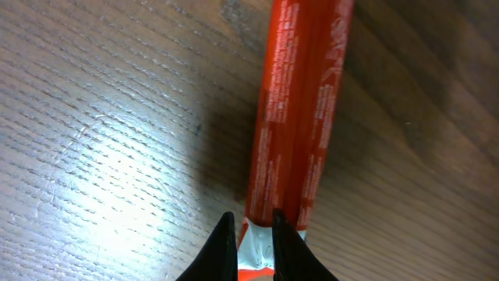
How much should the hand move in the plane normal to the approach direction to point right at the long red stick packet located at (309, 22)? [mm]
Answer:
right: 21 mm / up: 72 mm
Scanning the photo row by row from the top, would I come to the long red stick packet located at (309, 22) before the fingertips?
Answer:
yes
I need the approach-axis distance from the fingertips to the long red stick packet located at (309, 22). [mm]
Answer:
roughly 21 mm
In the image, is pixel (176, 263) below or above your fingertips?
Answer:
below
